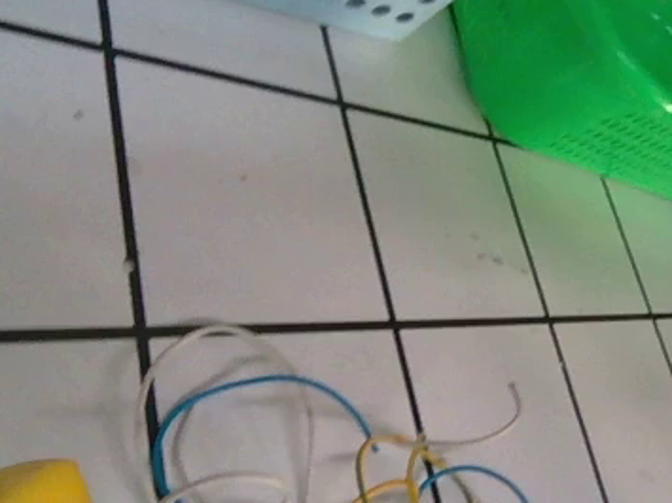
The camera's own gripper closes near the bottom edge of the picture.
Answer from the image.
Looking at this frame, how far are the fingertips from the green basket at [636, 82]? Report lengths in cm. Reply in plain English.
Distance from the claw tips to the green basket at [636, 82] is estimated at 25.1 centimeters.
